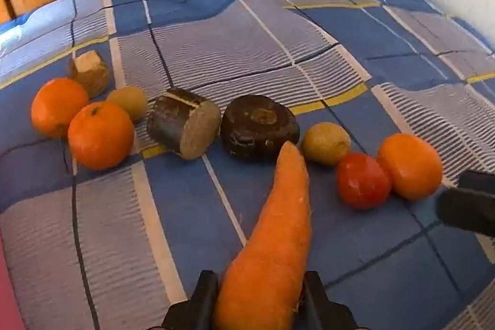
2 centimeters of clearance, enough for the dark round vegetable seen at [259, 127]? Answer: No.
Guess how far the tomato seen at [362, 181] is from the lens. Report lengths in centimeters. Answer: From the viewpoint of this photo, the tomato seen at [362, 181] is 14.0 centimeters away.
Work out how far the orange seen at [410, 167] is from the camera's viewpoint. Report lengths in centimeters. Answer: Seen from the camera, the orange seen at [410, 167] lies at a depth of 14.0 centimeters.
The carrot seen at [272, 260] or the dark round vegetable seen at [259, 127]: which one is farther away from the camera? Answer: Of the carrot seen at [272, 260] and the dark round vegetable seen at [259, 127], the one with the larger depth is the dark round vegetable.
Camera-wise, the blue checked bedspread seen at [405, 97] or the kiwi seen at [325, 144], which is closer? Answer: Comparing the blue checked bedspread seen at [405, 97] with the kiwi seen at [325, 144], the nearer to the camera is the kiwi.
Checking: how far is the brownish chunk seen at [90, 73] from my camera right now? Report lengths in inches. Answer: The brownish chunk seen at [90, 73] sits 6.6 inches from the camera.
